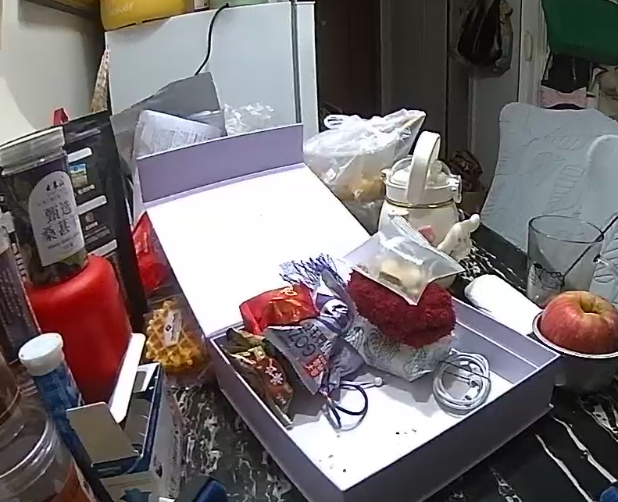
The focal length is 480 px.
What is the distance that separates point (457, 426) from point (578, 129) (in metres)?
0.864

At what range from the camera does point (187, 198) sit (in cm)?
56.7

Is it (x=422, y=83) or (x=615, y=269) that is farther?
(x=422, y=83)

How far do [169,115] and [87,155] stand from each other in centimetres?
25.4

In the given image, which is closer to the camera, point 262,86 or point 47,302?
point 47,302

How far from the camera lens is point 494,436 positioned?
1.047 feet

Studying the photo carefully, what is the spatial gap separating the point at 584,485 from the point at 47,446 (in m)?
0.376

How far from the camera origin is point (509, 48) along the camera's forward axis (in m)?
2.019

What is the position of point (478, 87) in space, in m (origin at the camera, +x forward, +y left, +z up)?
(2.426, -0.876, 0.931)

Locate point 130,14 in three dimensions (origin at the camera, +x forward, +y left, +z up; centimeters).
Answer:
(96.6, 43.3, 55.7)

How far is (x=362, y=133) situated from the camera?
2.133 feet

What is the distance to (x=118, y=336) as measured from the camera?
38.0cm

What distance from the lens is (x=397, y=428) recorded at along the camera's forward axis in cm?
36.4

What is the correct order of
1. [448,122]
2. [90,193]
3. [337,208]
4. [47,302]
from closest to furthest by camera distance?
[47,302]
[90,193]
[337,208]
[448,122]

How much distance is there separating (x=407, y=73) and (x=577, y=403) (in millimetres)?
3584

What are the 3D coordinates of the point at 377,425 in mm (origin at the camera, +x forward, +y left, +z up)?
(372, -54, -142)

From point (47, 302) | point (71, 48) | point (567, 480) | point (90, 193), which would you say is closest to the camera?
point (567, 480)

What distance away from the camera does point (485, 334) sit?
41.8cm

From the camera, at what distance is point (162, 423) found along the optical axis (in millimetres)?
339

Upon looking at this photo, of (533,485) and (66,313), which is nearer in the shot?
(533,485)

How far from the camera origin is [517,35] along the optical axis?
1874 millimetres

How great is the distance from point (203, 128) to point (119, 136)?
0.516 ft

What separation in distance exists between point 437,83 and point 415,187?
3.000 metres
